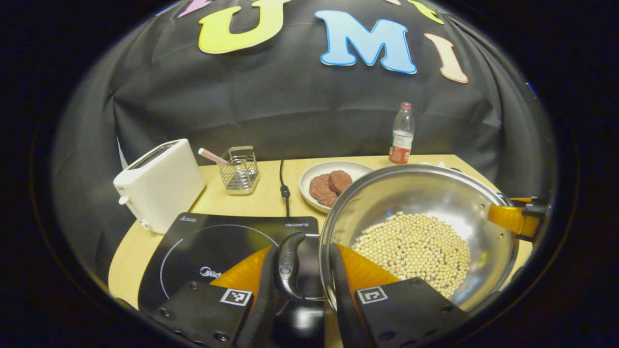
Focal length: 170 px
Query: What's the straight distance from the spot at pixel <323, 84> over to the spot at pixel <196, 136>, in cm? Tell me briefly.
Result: That's roughly 46.7 centimetres.
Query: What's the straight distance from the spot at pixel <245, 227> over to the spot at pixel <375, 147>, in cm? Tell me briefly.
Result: That's roughly 50.5 centimetres.
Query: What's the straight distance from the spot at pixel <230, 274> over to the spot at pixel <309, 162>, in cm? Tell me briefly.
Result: That's roughly 47.6 centimetres.
